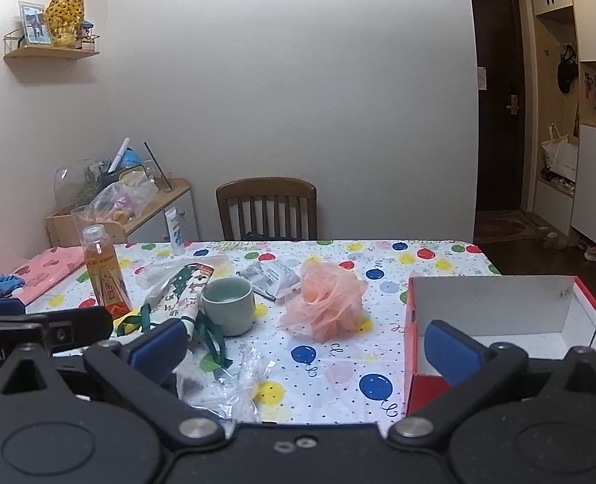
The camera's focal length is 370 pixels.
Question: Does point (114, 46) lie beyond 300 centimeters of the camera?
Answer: no

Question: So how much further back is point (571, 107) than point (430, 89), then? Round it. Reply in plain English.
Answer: Close to 93 centimeters.

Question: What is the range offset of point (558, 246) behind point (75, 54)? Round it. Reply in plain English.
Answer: Point (558, 246) is 118 centimeters farther back.

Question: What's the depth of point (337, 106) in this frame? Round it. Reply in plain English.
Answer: Roughly 141 centimeters from the viewpoint.

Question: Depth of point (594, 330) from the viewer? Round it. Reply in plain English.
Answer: I'd say 36 centimeters.

